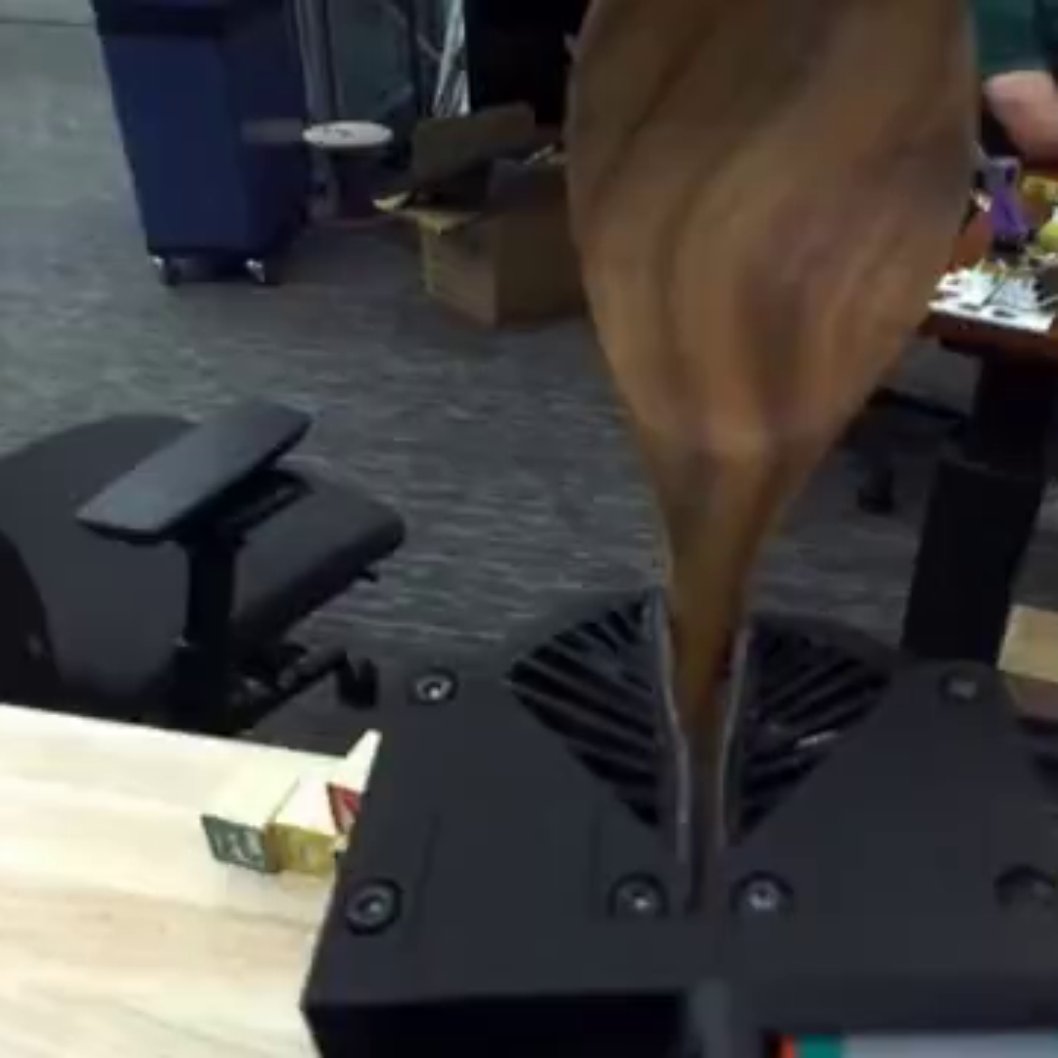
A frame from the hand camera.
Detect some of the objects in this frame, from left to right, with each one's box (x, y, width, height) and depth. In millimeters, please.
blue trash bin: [94, 0, 215, 282], 2946 mm
yellow box: [264, 767, 74, 109], 433 mm
small cardboard box: [382, 106, 203, 220], 2860 mm
cardboard box: [417, 165, 168, 161], 2955 mm

